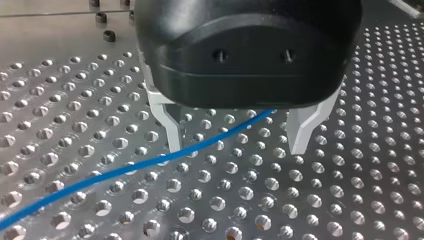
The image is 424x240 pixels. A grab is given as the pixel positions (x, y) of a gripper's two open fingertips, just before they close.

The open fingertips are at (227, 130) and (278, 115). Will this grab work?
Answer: No

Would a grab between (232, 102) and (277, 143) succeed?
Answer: Yes

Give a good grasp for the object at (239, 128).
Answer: [[234, 115], [257, 138]]

